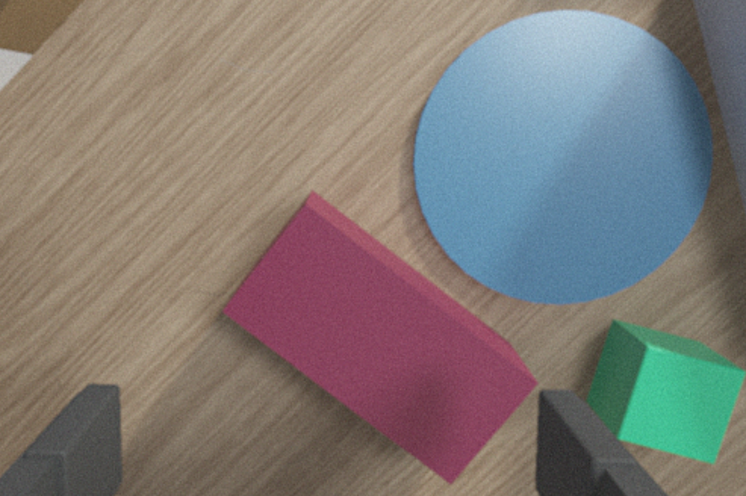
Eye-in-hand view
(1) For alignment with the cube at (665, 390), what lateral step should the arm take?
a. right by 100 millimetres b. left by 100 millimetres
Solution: a.
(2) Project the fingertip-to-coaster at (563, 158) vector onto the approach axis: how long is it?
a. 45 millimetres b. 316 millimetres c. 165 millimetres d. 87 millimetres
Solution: d.
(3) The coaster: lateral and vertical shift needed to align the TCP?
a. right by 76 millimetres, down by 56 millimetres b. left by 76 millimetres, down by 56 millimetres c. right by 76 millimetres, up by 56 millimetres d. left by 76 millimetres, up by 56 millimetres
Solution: c.
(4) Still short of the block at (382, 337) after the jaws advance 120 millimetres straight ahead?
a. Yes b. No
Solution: b.
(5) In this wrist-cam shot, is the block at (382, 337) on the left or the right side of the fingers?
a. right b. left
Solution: a.
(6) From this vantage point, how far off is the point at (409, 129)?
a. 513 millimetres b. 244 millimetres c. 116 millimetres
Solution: b.
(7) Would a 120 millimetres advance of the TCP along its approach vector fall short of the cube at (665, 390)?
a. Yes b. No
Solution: b.
